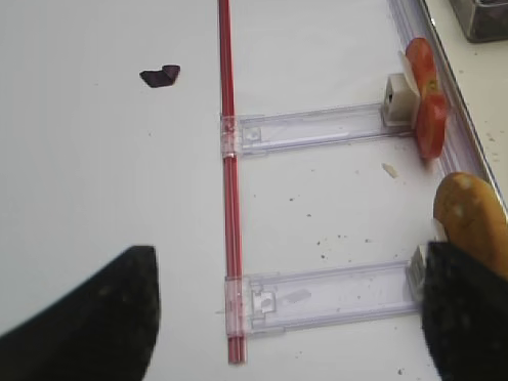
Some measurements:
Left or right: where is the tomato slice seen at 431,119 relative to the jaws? Aligning the TCP with the tomato slice seen at 431,119 requires a shift to the right.
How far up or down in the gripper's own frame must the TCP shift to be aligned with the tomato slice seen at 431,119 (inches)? In the gripper's own frame, the vertical correction needed to align with the tomato slice seen at 431,119 is 1.1 inches down.
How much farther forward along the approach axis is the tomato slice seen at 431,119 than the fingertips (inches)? Along the tool axis, the tomato slice seen at 431,119 sits beyond the tool tip by 9.0 inches.
